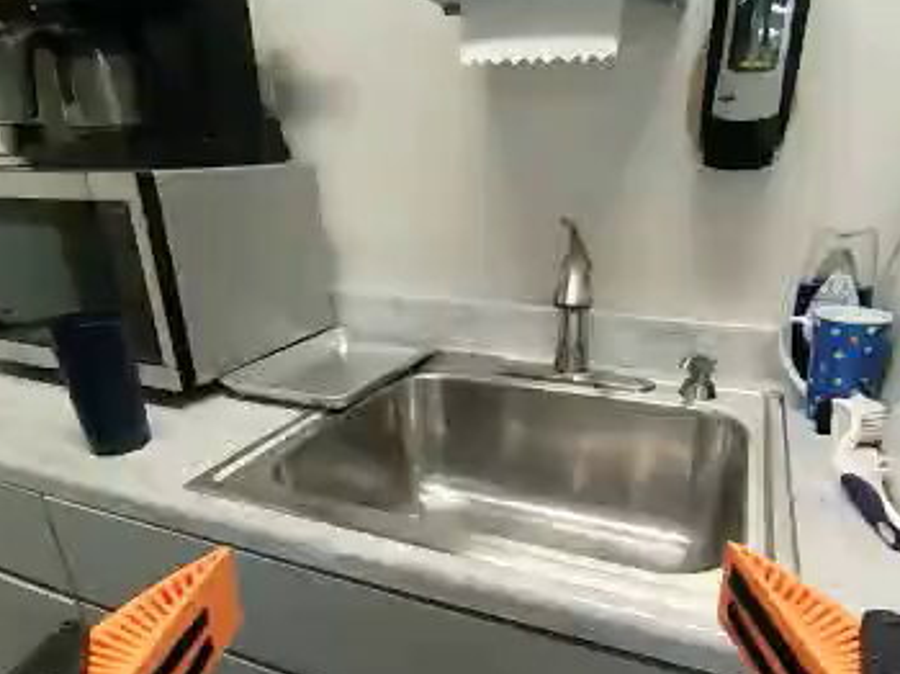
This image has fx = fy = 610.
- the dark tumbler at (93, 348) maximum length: 16.5 cm
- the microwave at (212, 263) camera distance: 86.7 cm
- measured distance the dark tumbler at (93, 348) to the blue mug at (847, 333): 86.4 cm
